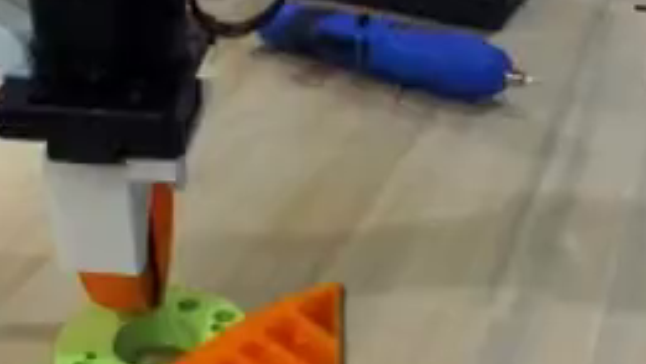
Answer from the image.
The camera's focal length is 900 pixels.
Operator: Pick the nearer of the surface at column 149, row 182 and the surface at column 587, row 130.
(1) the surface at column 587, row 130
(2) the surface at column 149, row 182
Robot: (2) the surface at column 149, row 182
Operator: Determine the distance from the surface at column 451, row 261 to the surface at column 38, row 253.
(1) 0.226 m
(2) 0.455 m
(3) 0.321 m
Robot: (1) 0.226 m
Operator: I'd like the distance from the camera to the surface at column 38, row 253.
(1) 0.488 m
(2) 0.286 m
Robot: (1) 0.488 m
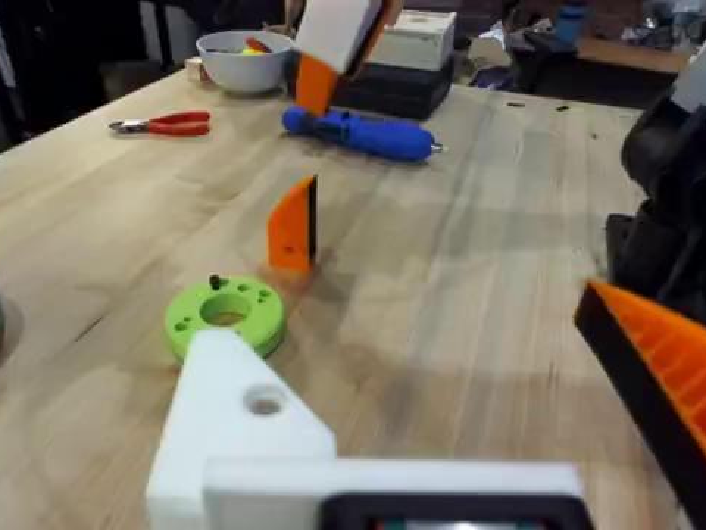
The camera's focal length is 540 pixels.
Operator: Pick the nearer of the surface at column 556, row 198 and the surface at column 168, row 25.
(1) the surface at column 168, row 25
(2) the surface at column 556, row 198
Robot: (2) the surface at column 556, row 198
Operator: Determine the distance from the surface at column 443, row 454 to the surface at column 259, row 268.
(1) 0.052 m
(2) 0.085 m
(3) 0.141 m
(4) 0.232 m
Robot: (4) 0.232 m
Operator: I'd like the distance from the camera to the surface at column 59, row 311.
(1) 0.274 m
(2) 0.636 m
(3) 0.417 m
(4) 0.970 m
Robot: (3) 0.417 m
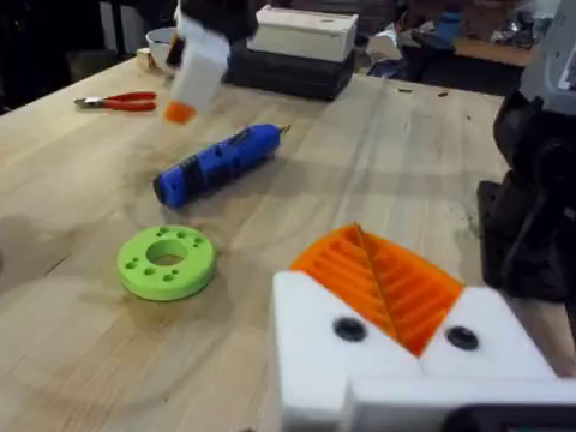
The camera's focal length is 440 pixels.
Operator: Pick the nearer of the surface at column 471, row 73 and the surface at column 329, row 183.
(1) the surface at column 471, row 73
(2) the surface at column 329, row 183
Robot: (2) the surface at column 329, row 183
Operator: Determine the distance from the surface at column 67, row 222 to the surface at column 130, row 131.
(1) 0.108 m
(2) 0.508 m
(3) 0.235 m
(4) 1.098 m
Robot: (3) 0.235 m
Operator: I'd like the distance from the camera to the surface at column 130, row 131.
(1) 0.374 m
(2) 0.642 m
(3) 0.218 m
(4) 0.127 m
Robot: (2) 0.642 m
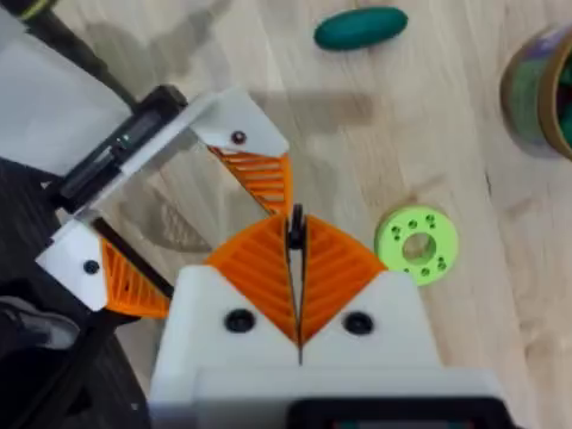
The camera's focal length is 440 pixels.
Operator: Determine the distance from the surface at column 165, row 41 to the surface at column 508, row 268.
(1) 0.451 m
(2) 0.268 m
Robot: (1) 0.451 m
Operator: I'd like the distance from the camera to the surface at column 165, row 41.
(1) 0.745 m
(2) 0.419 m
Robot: (2) 0.419 m
